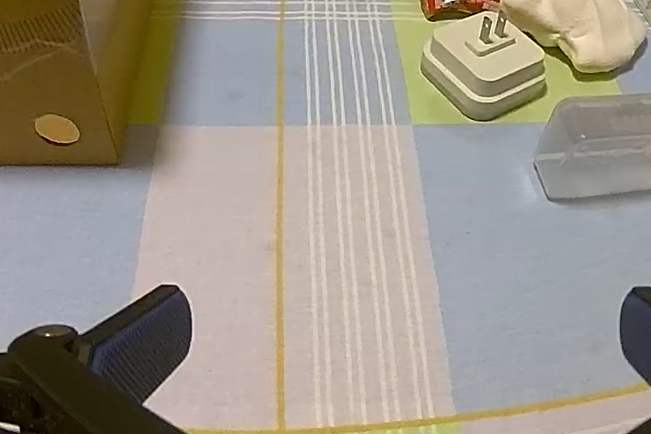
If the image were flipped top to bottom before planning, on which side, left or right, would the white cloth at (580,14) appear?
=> right
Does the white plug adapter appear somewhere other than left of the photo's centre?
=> yes
